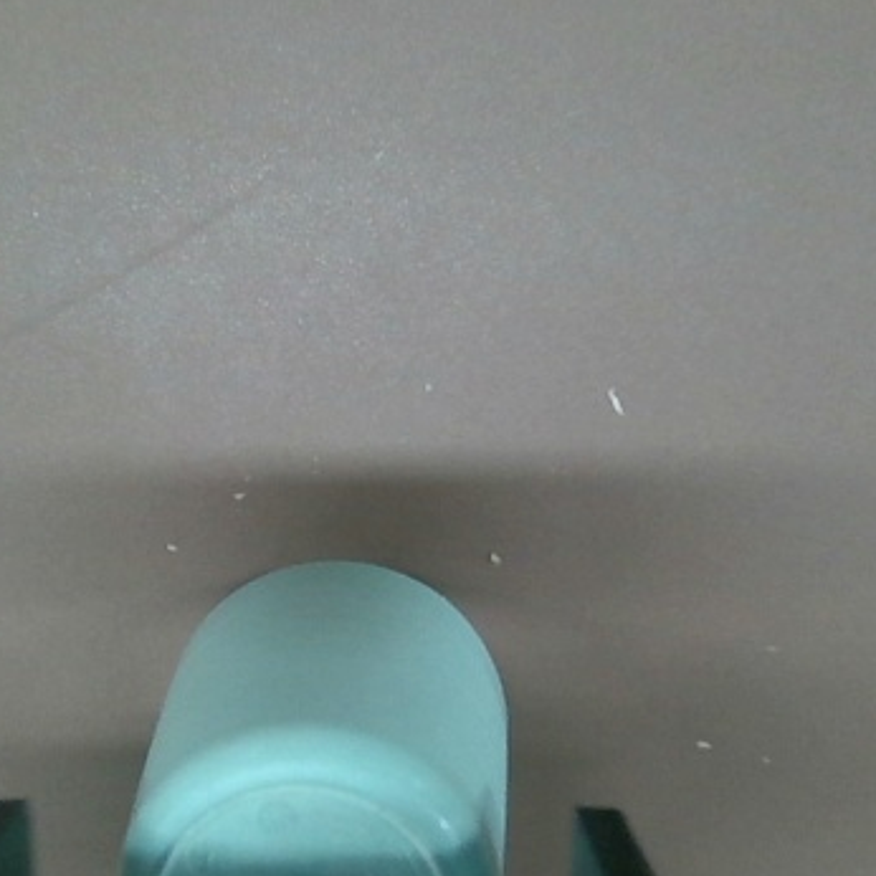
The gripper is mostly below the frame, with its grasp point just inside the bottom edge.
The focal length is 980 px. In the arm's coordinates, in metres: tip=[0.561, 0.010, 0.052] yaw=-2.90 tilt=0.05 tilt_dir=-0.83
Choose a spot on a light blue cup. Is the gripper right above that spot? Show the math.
Light blue cup: pixel (315, 836)
Going straight down, the gripper lands at: (311, 836)
Gap right in the picture ≈ 0.003 m
Gap up in the picture ≈ 0.014 m
Picture right, in the arm's axes = (cos(yaw), sin(yaw)) = (cos(-2.90), sin(-2.90)) = (-0.971, -0.239)
Picture up, in the arm's axes = (-sin(yaw), cos(yaw)) = (0.239, -0.971)
Move = gap right × picture right + gap up × picture up = 0.003 × (-0.971, -0.239) + 0.014 × (0.239, -0.971) = (0.000, -0.014) m
New position = tip + move = (0.561, 0.010) + (0.000, -0.014) = (0.561, -0.004) m
Length of the move = √(0.000² + (-0.014)²) = 0.014 m
Lined up (within 0.02 m)? 0.014 < 0.02, so yes
